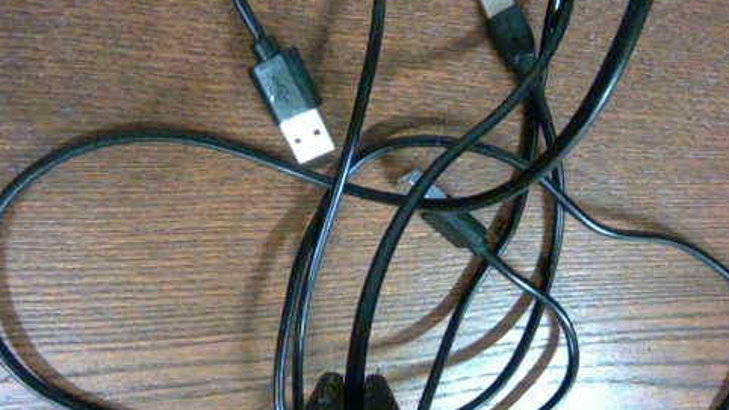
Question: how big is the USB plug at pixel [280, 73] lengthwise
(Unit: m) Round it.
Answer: 0.04 m

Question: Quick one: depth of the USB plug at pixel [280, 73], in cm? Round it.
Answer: 13 cm

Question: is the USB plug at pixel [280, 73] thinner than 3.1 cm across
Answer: yes

